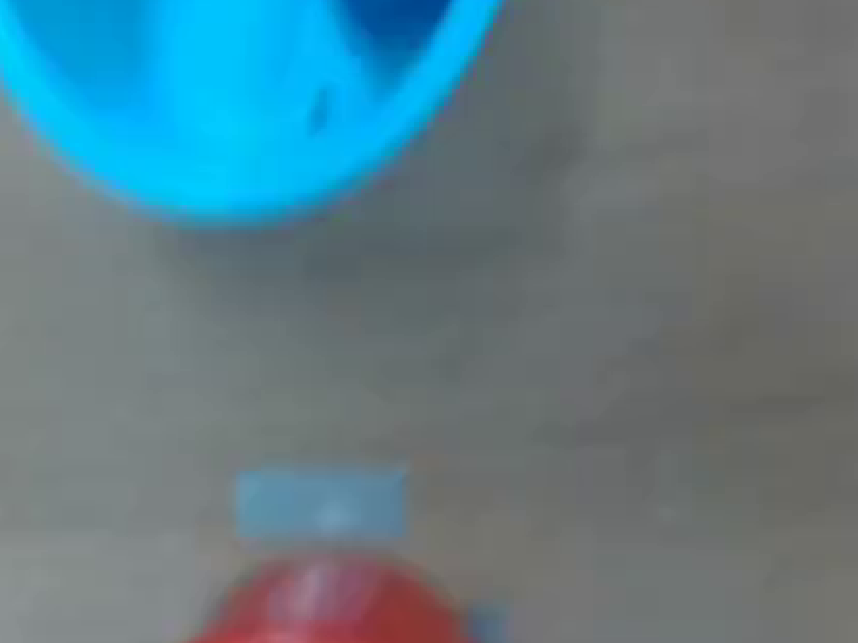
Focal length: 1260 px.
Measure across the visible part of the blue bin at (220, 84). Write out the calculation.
True span ~ 8.3 cm
Edge pixels: (5, 88), (454, 88)
Span in the image = 454 - 5 = 449 px
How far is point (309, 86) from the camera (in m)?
0.289
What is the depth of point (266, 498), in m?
0.331
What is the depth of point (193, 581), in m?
0.342
